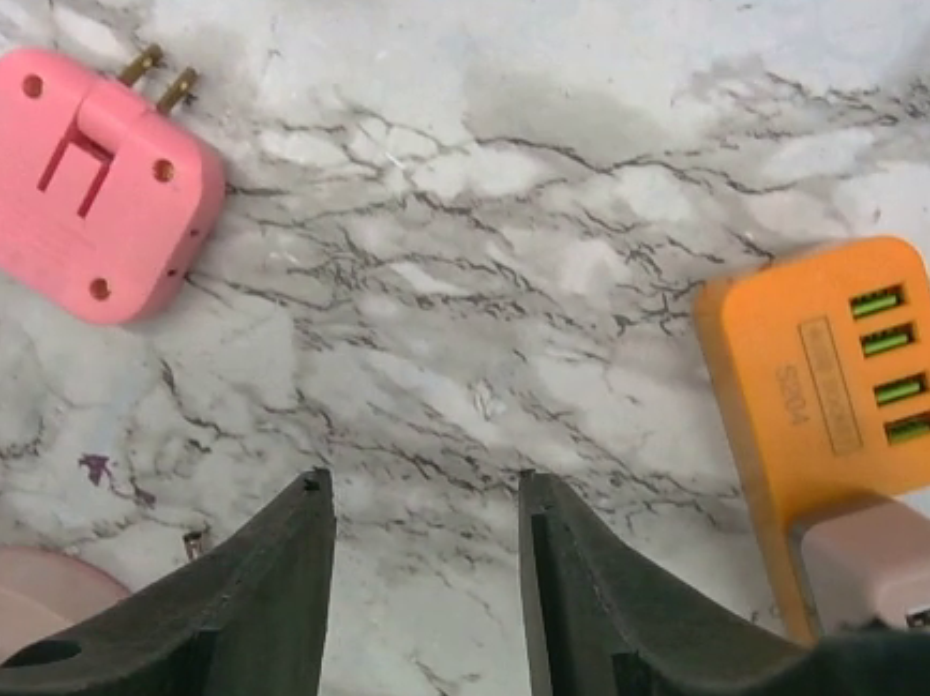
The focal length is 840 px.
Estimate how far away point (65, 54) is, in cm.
23.2
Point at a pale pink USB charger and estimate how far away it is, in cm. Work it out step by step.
Position in the image: (76, 187)
Opposite edges: (29, 286), (153, 47)
Size in the image = √((153 - 29)² + (286 - 47)²) = 269 px
Actual size ≈ 7.3 cm
Distance = focal length · actual size / size in the image = 840 · 7.3 / 269 = 22.8 cm
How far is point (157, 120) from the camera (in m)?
0.216
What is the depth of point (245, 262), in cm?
23.5
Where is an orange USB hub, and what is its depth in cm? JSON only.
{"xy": [823, 341], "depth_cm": 19.8}
